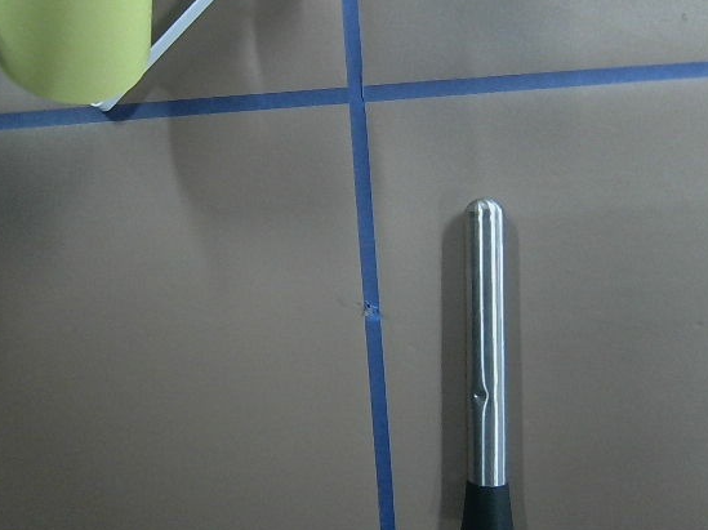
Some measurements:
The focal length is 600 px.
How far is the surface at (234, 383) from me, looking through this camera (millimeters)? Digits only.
374
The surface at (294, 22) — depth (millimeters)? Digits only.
368
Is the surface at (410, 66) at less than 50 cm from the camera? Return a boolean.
True
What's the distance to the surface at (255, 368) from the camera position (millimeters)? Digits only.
374
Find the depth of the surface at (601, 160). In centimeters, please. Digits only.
38.0
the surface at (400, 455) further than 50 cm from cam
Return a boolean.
False
